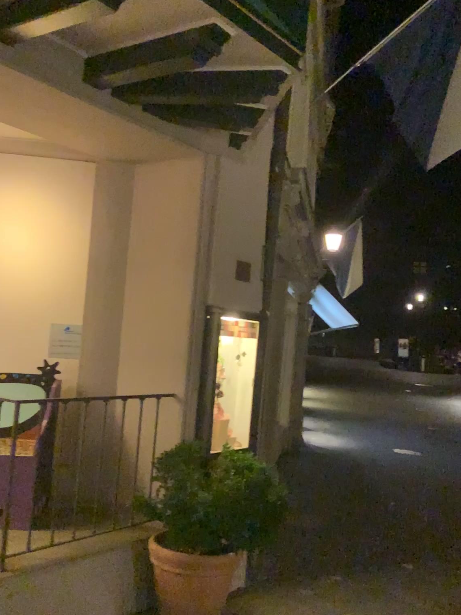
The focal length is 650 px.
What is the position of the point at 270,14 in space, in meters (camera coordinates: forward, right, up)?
(3.16, 0.20, 1.43)

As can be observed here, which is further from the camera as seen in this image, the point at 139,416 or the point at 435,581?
the point at 435,581

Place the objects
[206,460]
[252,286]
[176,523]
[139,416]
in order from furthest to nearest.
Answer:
[252,286], [139,416], [206,460], [176,523]

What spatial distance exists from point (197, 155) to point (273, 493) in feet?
7.33

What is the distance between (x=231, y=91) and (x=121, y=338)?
2.00 m

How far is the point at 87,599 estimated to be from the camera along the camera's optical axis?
12.0 ft

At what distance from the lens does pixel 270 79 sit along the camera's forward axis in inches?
134

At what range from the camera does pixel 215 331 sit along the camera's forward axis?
4370 mm

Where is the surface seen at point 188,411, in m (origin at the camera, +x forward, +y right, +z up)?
(4.33, -0.28, -0.69)

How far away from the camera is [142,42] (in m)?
3.06

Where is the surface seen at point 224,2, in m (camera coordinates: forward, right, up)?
(2.88, -0.02, 1.36)

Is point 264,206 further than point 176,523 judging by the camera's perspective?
Yes

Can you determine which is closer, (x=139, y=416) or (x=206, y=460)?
(x=206, y=460)

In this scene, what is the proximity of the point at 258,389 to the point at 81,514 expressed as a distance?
148cm

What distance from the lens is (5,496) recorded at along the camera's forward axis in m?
4.04

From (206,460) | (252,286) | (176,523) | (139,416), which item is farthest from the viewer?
(252,286)

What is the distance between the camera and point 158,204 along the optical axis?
4517 millimetres

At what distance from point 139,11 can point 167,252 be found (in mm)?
1876

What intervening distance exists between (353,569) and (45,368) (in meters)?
2.77

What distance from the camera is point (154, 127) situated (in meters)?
3.96

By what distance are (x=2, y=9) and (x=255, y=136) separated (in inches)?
85.8

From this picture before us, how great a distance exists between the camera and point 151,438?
4335 mm

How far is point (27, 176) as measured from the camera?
4.83 m
